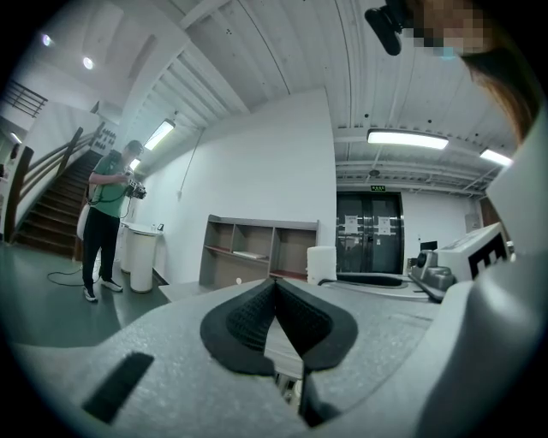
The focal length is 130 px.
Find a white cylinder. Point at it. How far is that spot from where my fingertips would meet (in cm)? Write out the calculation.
Where the fingertips would meet: at (283, 276), depth ≈ 11.0 cm
White cylinder: at (320, 257), depth ≈ 12.5 cm
Forward = object depth - fingertip depth = 12.5 - 11.0 = 1.5 cm
Right of the fingertips ≈ 3.9 cm
Down from the fingertips ≈ -1.1 cm
Distance = sqrt(forward^2 + right^2 + down^2) = sqrt(1.5^2 + 3.9^2 + (-1.1)^2) = 4.3 cm
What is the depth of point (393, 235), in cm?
258.9
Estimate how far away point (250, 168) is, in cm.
113.5
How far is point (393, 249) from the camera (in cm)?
252.1
